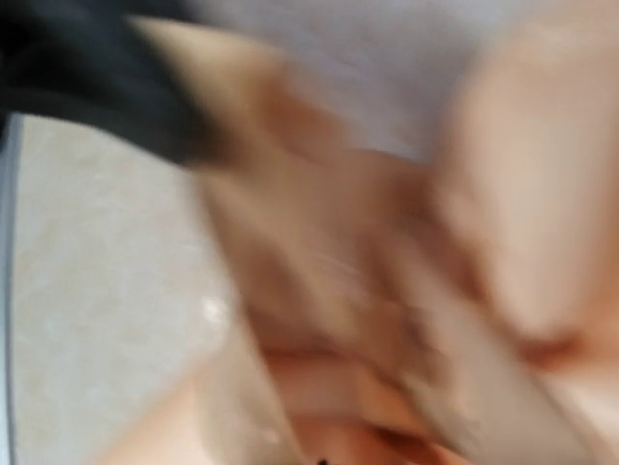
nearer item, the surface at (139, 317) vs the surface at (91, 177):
surface at (139, 317)
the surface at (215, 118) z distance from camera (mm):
67
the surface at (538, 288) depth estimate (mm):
97
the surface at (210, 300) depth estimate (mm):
200
